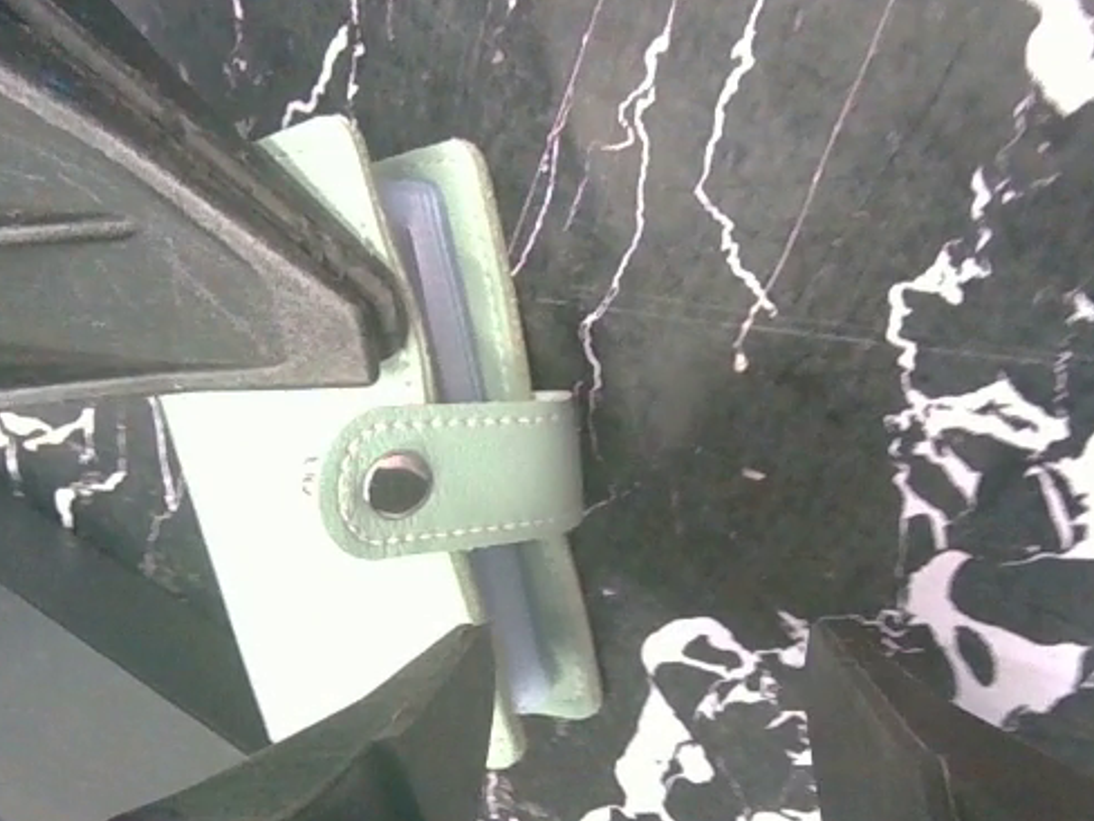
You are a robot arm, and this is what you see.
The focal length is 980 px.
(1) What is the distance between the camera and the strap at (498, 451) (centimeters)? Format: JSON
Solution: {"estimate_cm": 14.3}
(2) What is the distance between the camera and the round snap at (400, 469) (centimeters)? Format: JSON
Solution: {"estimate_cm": 13.5}
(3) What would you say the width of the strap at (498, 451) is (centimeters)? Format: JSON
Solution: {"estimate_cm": 2.1}
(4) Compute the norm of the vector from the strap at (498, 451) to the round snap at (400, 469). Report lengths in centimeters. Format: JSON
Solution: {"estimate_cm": 1.5}
